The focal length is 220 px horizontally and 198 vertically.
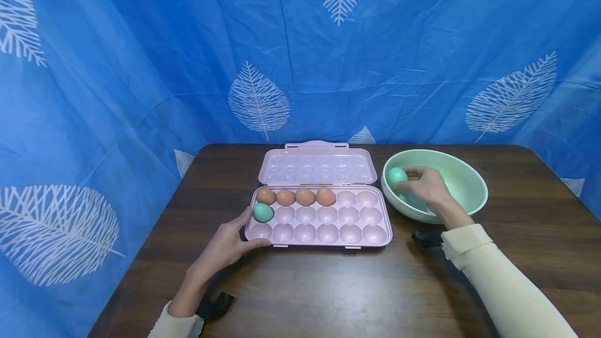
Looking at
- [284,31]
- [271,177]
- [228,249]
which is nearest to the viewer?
[228,249]

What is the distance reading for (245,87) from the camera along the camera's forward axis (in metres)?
0.543

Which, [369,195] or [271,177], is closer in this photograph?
[369,195]

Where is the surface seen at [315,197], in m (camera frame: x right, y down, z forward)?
(0.041, 0.076, 0.523)

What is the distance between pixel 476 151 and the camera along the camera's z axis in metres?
0.653

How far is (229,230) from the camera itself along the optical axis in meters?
0.408

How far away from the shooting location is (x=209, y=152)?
723 mm

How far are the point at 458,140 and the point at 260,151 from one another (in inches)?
23.63

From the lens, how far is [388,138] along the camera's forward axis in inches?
26.16

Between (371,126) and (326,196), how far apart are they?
28.4 centimetres

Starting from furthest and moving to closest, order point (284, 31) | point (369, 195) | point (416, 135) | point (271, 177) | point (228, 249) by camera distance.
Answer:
point (416, 135) > point (271, 177) > point (369, 195) > point (284, 31) > point (228, 249)

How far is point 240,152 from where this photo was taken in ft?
2.342

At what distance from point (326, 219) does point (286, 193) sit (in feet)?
0.370

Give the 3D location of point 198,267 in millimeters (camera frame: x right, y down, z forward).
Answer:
(-168, 185, 372)

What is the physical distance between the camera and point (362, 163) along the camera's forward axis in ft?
2.027

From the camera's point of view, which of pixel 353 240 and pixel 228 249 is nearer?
pixel 228 249

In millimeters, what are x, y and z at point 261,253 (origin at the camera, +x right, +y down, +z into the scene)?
(-79, 201, 475)

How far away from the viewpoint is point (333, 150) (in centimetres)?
65.9

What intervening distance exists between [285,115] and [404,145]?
389 mm

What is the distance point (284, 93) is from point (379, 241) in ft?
1.459

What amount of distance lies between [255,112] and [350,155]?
0.997 feet

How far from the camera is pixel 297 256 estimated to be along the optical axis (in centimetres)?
46.2

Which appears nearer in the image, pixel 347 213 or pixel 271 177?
pixel 347 213
